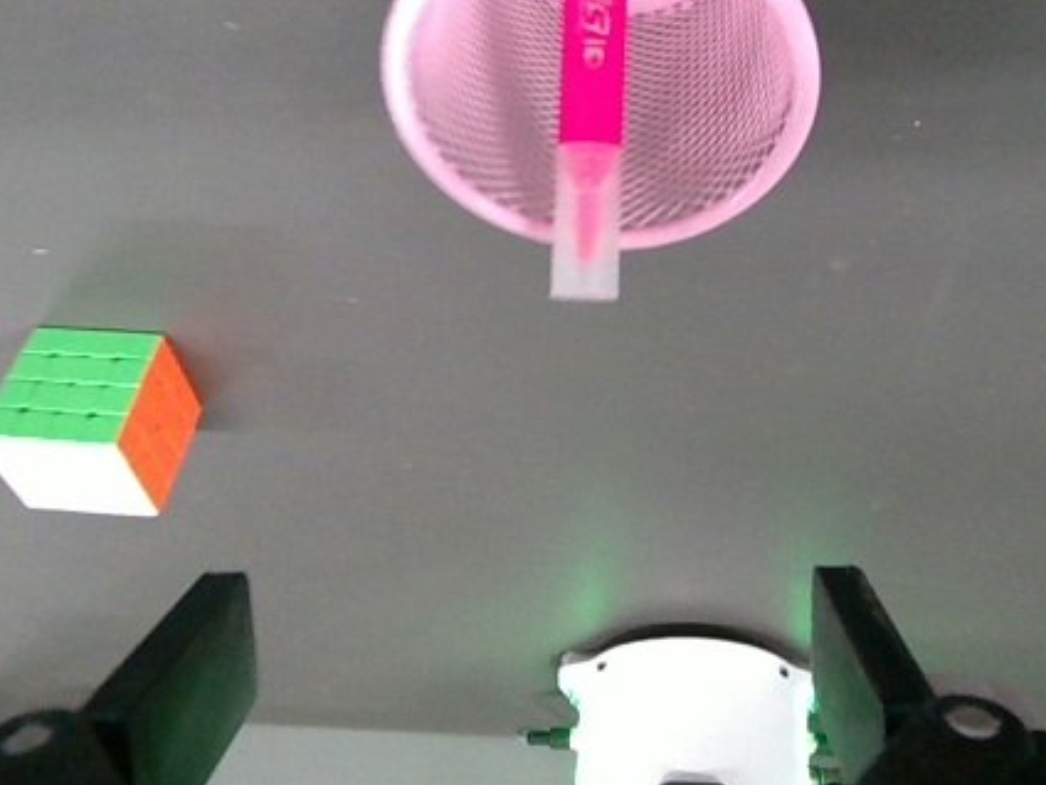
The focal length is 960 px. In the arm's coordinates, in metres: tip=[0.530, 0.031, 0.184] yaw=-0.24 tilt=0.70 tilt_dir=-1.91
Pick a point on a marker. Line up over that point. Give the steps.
Marker: pixel (593, 65)
Going straight down, the gripper lands at: (576, 299)
Error right in the picture ≈ 0.001 m
Error up in the picture ≈ 0.040 m
Picture right, in the arm's axes = (cos(yaw), sin(yaw)) = (cos(-0.24), sin(-0.24)) = (0.971, -0.238)
Picture up, in the arm's axes = (-sin(yaw), cos(yaw)) = (0.238, 0.971)
Move = error right × picture right + error up × picture up = 0.001 × (0.971, -0.238) + 0.040 × (0.238, 0.971) = (0.010, 0.039) m
Target = tip + move = (0.530, 0.031) + (0.010, 0.039) = (0.540, 0.070) m
Length of the move = √(0.010² + 0.039²) = 0.040 m
Already lined up (within 0.02 m)? 0.040 ≥ 0.02, so no
